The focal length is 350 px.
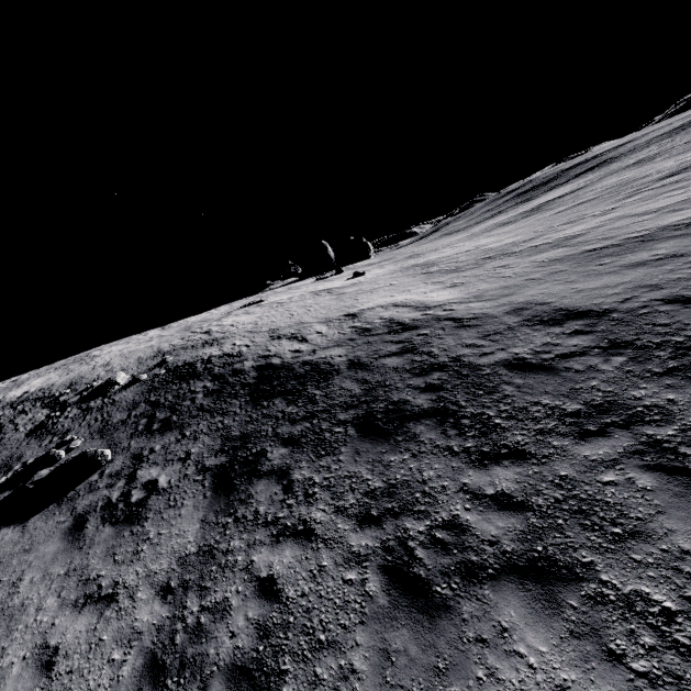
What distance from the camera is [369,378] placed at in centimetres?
1147

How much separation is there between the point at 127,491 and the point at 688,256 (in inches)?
707

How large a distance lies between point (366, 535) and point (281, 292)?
46505 millimetres

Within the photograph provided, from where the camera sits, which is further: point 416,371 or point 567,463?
point 416,371

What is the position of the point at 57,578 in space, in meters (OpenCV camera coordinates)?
(-6.46, 5.22, 7.88)

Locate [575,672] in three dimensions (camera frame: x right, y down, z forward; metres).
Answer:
(2.28, 3.25, 3.53)

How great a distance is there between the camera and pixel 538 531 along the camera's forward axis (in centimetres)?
493

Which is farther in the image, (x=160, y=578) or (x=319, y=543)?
(x=160, y=578)

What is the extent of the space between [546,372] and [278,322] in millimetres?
16947

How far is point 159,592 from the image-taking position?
6.66 m

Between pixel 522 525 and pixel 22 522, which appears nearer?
pixel 522 525

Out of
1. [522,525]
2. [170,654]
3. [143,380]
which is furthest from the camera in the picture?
[143,380]

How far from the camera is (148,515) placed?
8.87 metres

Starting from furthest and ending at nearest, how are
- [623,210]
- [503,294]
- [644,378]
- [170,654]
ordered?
[623,210] → [503,294] → [644,378] → [170,654]

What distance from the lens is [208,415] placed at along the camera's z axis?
42.9 ft

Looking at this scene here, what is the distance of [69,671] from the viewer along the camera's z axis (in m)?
5.77

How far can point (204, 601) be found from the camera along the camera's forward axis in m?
6.11

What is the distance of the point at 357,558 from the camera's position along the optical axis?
18.8 ft

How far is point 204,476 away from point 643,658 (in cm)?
921

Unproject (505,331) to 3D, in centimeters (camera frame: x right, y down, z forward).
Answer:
(498, -44, 1096)

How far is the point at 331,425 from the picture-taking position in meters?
9.75

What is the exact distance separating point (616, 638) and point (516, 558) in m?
1.21

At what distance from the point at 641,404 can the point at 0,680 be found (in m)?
12.0
